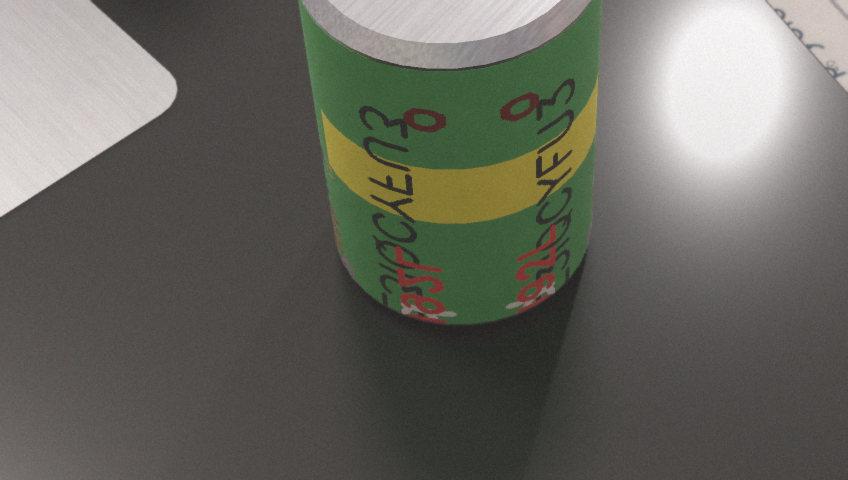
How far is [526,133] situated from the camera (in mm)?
394

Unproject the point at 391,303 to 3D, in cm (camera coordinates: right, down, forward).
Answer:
(-0.9, 1.7, 45.3)

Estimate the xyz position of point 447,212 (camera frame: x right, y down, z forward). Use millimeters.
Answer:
(6, -7, 412)

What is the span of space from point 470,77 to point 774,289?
13.2 cm

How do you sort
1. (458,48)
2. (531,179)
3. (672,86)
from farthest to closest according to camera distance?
(672,86), (531,179), (458,48)

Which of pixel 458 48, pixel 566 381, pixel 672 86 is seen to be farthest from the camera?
pixel 672 86

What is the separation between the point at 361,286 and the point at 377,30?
0.106 m

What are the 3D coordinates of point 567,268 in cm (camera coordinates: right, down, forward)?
(4.0, 0.8, 45.3)

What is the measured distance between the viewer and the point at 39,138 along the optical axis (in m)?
0.506

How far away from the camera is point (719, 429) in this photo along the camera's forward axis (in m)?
0.432

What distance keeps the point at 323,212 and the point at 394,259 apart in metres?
0.055

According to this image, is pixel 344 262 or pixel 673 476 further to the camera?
pixel 344 262

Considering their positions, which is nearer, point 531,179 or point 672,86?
point 531,179

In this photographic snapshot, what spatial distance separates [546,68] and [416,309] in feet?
0.311

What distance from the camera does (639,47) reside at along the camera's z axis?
51.7 cm

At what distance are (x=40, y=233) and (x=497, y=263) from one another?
143 millimetres

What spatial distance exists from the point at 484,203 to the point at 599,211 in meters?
0.077

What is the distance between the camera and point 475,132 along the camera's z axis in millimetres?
388

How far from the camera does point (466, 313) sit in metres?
0.446

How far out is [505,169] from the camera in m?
0.402

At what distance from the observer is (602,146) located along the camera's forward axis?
1.618ft

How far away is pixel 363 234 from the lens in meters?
0.436
